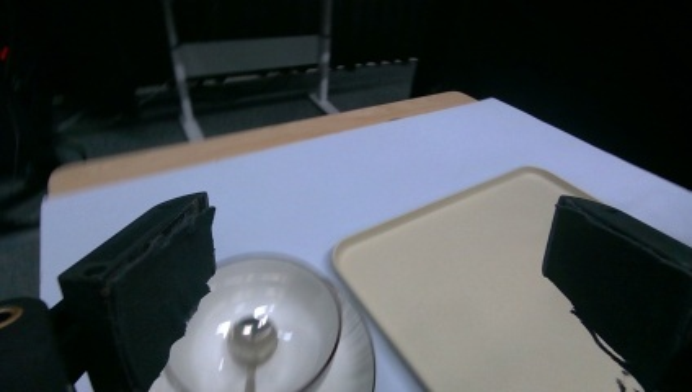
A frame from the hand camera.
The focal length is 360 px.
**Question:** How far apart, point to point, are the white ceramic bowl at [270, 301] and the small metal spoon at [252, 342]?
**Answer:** 3.2 cm.

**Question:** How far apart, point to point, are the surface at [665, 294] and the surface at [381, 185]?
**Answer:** 42.0 cm.

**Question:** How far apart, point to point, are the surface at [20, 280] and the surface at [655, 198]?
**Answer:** 154.8 cm.

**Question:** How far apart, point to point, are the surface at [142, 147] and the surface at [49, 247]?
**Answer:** 146.7 cm.

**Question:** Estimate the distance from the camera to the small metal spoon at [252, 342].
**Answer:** 25.5 cm.

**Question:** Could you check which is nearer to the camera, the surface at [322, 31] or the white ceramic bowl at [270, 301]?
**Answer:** The white ceramic bowl at [270, 301].

